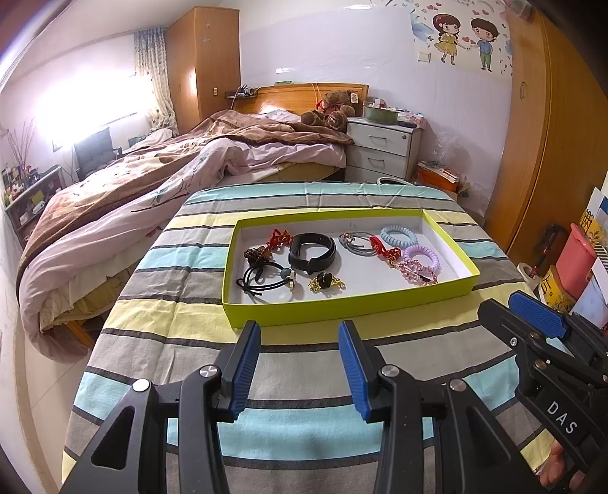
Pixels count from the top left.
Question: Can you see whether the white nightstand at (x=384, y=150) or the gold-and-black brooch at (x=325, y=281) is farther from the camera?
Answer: white nightstand

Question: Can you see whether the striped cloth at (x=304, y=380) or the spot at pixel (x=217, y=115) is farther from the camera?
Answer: spot at pixel (x=217, y=115)

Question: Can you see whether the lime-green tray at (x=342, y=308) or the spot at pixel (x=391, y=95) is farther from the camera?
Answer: spot at pixel (x=391, y=95)

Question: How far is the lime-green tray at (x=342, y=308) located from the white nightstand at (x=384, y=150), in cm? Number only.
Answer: 125.2

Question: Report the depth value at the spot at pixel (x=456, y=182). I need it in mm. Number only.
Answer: 1207

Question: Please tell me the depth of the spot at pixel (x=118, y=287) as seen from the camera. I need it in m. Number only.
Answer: 0.537

